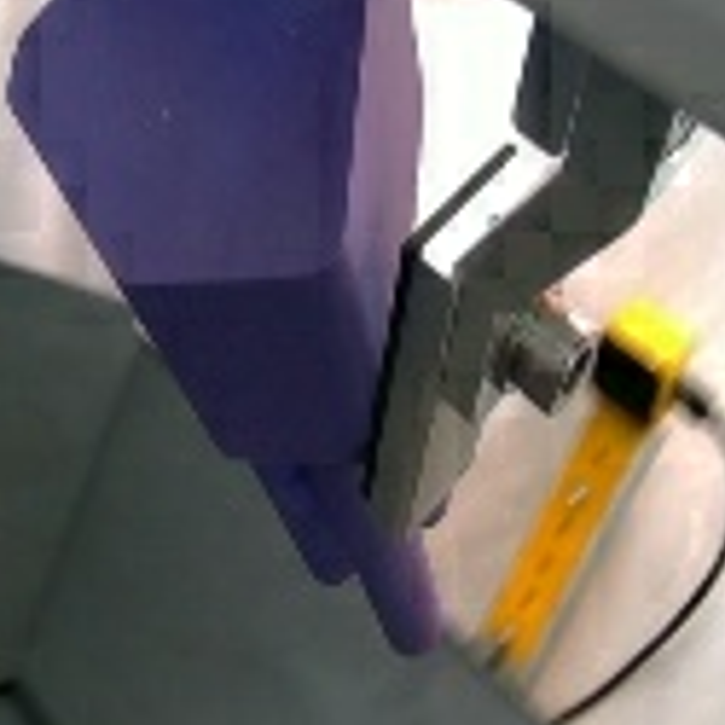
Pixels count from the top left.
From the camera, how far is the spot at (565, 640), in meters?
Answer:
It's about 0.614 m away.
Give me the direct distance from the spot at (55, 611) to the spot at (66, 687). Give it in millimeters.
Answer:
That's roughly 42 mm.
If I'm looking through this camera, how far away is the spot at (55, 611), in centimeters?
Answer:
The spot at (55, 611) sits about 54.4 cm away.
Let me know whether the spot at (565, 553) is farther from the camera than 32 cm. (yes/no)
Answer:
Yes.
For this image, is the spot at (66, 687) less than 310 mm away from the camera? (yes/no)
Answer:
No.
